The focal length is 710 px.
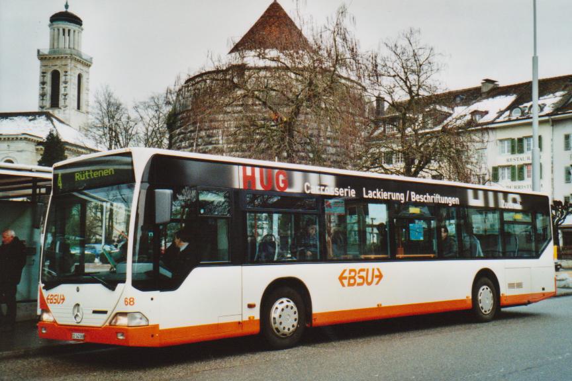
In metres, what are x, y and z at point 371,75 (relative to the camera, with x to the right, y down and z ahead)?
(2.60, -3.53, 21.69)

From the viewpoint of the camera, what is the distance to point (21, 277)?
44.7ft

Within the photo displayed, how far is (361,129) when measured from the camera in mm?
21203

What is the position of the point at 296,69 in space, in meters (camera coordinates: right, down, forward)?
(0.29, -3.47, 20.34)

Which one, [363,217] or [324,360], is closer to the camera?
[324,360]

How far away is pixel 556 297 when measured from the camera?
20688 mm

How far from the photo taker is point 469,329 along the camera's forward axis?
41.2 ft

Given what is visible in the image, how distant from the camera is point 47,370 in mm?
8602

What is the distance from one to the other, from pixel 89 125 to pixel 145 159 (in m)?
41.3

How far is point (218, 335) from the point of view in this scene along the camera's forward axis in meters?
9.23

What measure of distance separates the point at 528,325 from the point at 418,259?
2.59m

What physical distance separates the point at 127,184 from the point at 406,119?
21513 millimetres

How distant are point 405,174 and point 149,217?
67.1 ft

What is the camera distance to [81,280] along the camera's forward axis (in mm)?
8836

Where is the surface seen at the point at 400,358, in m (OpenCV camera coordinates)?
(1.49, 2.17, 9.17)

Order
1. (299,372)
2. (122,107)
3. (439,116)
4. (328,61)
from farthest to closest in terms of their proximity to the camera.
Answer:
(122,107), (439,116), (328,61), (299,372)

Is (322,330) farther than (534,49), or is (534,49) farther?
(534,49)

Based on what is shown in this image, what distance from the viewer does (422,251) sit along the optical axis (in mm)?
12609

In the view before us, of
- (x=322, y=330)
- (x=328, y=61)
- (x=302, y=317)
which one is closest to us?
(x=302, y=317)

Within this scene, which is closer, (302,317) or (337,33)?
(302,317)

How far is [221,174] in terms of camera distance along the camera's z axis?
31.4ft

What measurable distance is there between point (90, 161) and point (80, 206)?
0.59 m

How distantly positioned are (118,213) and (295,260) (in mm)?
2881
